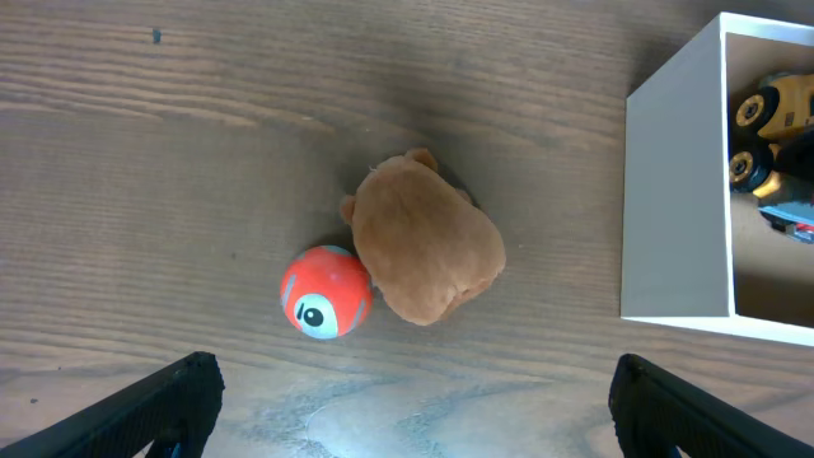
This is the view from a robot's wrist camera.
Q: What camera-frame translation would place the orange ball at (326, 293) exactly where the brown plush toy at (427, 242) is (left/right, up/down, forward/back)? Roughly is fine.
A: 6 cm to the right / 3 cm up / 2 cm back
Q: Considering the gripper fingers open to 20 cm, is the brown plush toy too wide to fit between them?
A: no
